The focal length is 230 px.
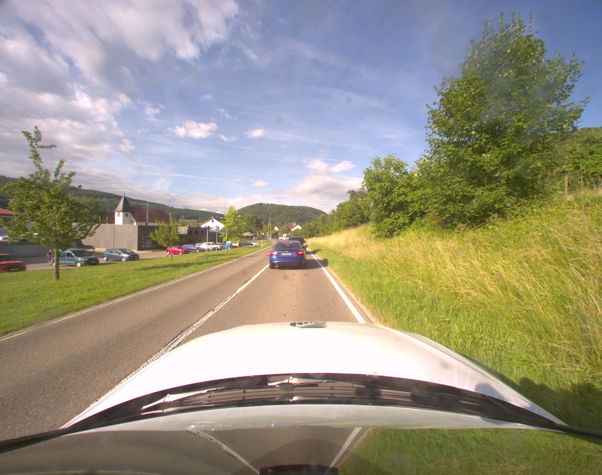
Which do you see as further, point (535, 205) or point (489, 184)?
point (489, 184)

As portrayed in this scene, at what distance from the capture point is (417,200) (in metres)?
14.0

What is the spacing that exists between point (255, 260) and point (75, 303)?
9763 mm

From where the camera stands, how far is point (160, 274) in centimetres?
1107

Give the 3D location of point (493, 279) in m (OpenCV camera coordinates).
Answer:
(4.05, 0.93, 4.84)

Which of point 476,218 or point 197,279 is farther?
point 476,218

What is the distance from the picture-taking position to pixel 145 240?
4546cm

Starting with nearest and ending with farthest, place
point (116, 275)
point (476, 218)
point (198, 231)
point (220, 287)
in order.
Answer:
point (220, 287), point (476, 218), point (116, 275), point (198, 231)

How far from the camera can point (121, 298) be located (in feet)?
19.7

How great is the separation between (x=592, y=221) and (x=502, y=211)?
154 inches

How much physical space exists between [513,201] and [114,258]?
3633cm

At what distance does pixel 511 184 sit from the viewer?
8630 millimetres

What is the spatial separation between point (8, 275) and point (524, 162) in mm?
26786

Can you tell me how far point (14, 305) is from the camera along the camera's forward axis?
247 inches

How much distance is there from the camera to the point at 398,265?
25.4ft

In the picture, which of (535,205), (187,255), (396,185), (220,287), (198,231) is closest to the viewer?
(220,287)

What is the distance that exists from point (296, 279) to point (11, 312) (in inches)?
292

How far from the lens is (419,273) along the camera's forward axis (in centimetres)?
628

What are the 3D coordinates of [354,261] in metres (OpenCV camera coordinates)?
(2.44, 1.26, 11.12)

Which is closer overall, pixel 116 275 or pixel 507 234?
pixel 507 234

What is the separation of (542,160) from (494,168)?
3.81 feet

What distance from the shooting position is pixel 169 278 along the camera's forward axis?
29.6ft

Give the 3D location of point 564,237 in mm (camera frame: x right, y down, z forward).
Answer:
(5970, 39, 5184)
